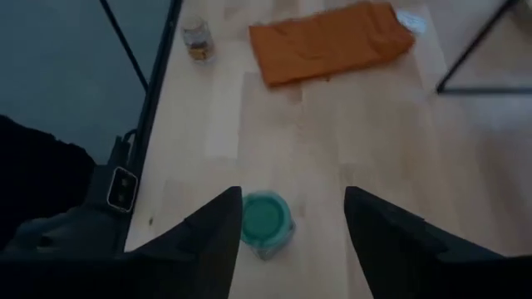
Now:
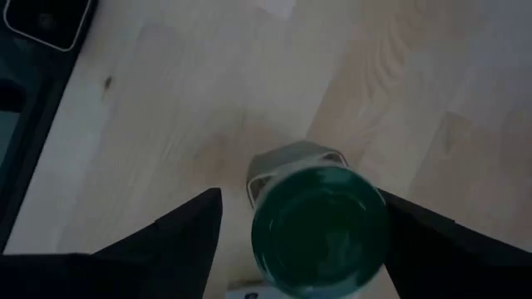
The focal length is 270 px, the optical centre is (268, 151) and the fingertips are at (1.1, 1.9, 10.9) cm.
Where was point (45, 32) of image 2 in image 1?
[121, 203]
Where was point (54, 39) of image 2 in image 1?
[124, 205]
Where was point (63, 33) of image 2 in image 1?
[127, 202]
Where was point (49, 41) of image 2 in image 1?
[123, 206]
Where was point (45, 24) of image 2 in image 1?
[120, 199]
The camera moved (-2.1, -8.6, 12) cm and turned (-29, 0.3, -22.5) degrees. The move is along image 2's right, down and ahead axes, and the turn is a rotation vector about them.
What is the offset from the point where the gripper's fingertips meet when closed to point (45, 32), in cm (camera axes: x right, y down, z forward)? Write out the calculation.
Same point in image 1: (121, 203)
Lens distortion: small
Without the rotation = (121, 203) rotated by (29, -0.3, 22.5) degrees = (125, -2)
Disparity in x = 125 − 45 = 80 px
Pixels from centre = 125 − 268 = -143 px
Depth = (focal length × move right − pixels from centre × move ahead) ÷ disparity = (270 × (-2.1) − (-143) × 12) ÷ 80 = (-567 − (-1716)) ÷ 80 = 1149 ÷ 80 = 14.4 cm
Right of the camera ≈ -12.1 cm
Down from the camera ≈ -6.4 cm
Offset = (right, down, depth) − fingertips = (-12.1, -6.4, 14.4) − (1.1, 1.9, 10.9) = (-13.2, -8.3, 3.5) cm
Would closing now pinch that exact spot? no
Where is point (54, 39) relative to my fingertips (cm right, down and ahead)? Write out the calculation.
Same point in image 1: (124, 205)
Lens distortion: small
Without the rotation = (124, 205) rotated by (29, -0.3, 22.5) degrees = (128, 1)
Disparity in x = 128 − 54 = 74 px
Pixels from centre = 128 − 268 = -140 px
Depth = (focal length × move right − pixels from centre × move ahead) ÷ disparity = (270 × (-2.1) − (-140) × 12) ÷ 74 = (-567 − (-1680)) ÷ 74 = 1113 ÷ 74 = 15.0 cm
Right of the camera ≈ -12.1 cm
Down from the camera ≈ -6.3 cm
Offset = (right, down, depth) − fingertips = (-12.1, -6.3, 15.0) − (1.1, 1.9, 10.9) = (-13.2, -8.2, 4.1) cm
Would closing now pinch that exact spot? no
